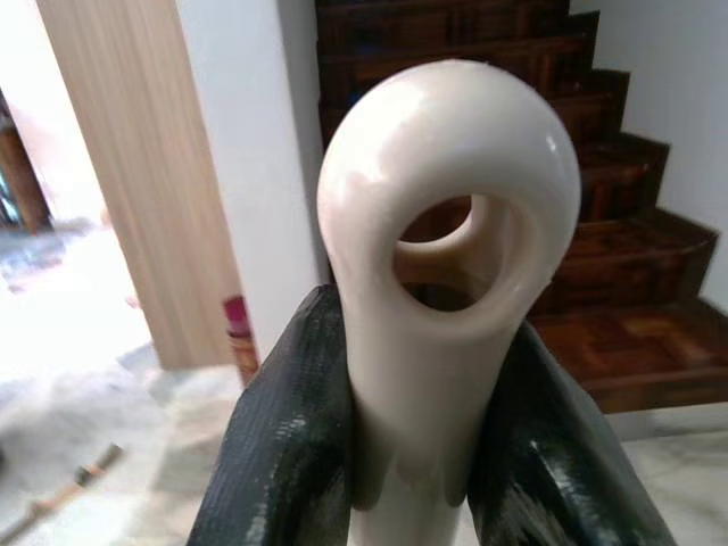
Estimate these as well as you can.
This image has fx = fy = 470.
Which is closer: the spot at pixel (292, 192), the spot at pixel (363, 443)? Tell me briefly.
The closer one is the spot at pixel (363, 443).

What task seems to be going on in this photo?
A gripper with black fingers seems to be grasping or holding up a cream-coloured handle.

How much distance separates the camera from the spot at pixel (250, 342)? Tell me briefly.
The depth is 109.9 centimeters.

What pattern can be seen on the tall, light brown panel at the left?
It has a wood-grain pattern of fine streaks running along its length.

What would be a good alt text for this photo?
A glossy cream handle with a hole through its rounded end sits between two black gripper fingers, with a dark wooden staircase behind.

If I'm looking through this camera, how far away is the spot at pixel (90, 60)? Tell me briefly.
100.1 centimeters, roughly.

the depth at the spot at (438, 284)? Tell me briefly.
I'd say 6.5 centimeters.

